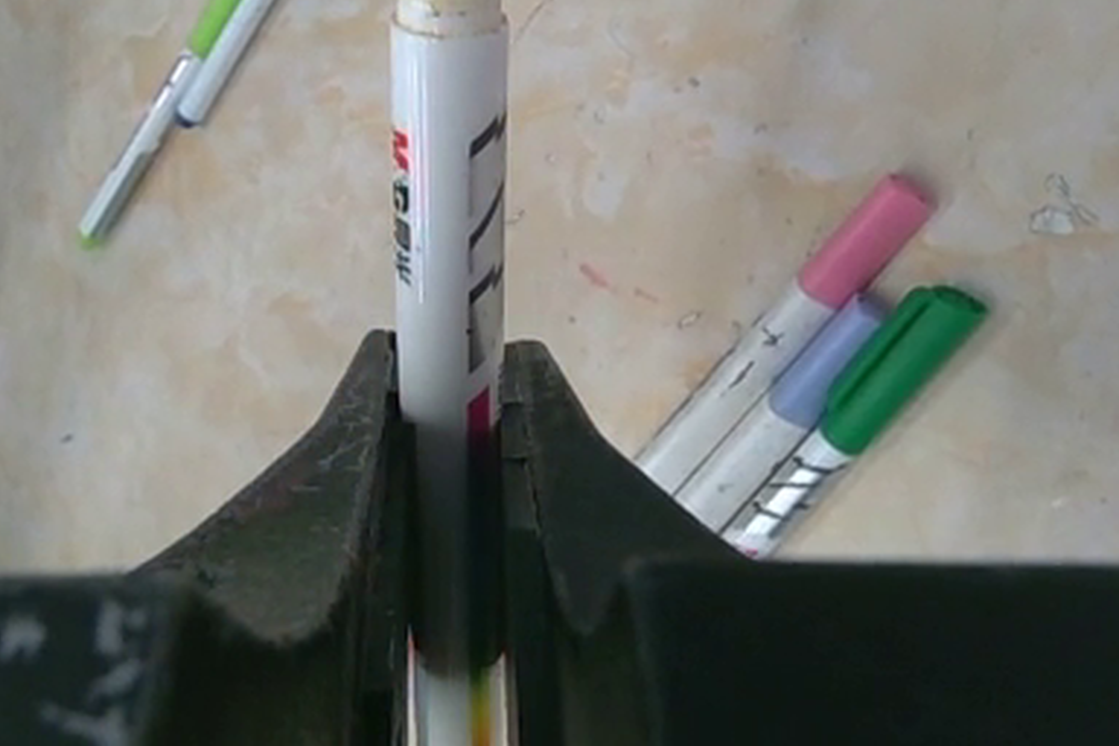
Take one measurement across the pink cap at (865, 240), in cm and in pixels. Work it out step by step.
Actual span ≈ 3.2 cm
Endpoints: (811, 298), (916, 189)
Span in the image = √((916 - 811)² + (298 - 189)²) = 151 px
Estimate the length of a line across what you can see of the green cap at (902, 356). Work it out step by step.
Actual span ≈ 4.1 cm
Endpoints: (829, 438), (960, 293)
Span in the image = √((960 - 829)² + (438 - 293)²) = 195 px
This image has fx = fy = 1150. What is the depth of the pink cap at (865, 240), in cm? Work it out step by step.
Distance from the camera = focal length × actual span / span in the image = 1150 × 3.2 / 151 = 24.4 cm
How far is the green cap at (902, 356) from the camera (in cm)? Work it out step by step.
Distance from the camera = focal length × actual span / span in the image = 1150 × 4.1 / 195 = 24.2 cm
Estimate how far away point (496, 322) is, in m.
0.106
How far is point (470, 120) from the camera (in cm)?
9.4
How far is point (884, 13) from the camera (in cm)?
25.1
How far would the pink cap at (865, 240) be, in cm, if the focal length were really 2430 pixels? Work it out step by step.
Distance from the camera = focal length × actual span / span in the image = 2430 × 3.2 / 151 = 51.5 cm
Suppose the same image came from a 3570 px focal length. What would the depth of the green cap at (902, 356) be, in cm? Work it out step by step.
Distance from the camera = focal length × actual span / span in the image = 3570 × 4.1 / 195 = 75.1 cm
